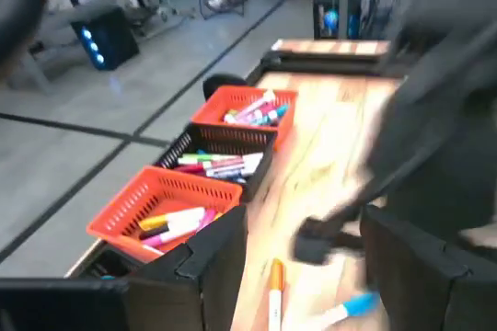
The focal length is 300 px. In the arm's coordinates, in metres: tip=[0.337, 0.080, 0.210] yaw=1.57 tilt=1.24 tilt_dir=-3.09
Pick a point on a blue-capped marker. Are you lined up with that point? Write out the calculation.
Blue-capped marker: pixel (357, 307)
Spot straight below the gripper: below the picture
Gap right in the picture ≈ 0.031 m
Gap up in the picture ≈ 0.066 m
Picture right, in the arm's axes = (cos(yaw), sin(yaw)) = (cos(1.57), sin(1.57)) = (0.001, 1.000)
Picture up, in the arm's axes = (-sin(yaw), cos(yaw)) = (-1.000, 0.001)
Move = gap right × picture right + gap up × picture up = 0.031 × (0.001, 1.000) + 0.066 × (-1.000, 0.001) = (-0.066, 0.031) m
Goal = tip + move = (0.337, 0.080) + (-0.066, 0.031) = (0.271, 0.111) m
Length of the move = √((-0.066)² + 0.031²) = 0.073 m
Lined up (within 0.02 m)? 0.073 ≥ 0.02, so no
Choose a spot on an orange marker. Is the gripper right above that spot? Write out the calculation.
Orange marker: pixel (278, 274)
Spot straight below the gripper: below the picture
Gap right in the picture ≈ -0.046 m
Gap up in the picture ≈ 0.103 m
Picture right, in the arm's axes = (cos(yaw), sin(yaw)) = (cos(1.57), sin(1.57)) = (0.001, 1.000)
Picture up, in the arm's axes = (-sin(yaw), cos(yaw)) = (-1.000, 0.001)
Move = gap right × picture right + gap up × picture up = -0.046 × (0.001, 1.000) + 0.103 × (-1.000, 0.001) = (-0.103, -0.046) m
Goal = tip + move = (0.337, 0.080) + (-0.103, -0.046) = (0.234, 0.034) m
Length of the move = √((-0.103)² + (-0.046)²) = 0.113 m
Lined up (within 0.02 m)? 0.113 ≥ 0.02, so no
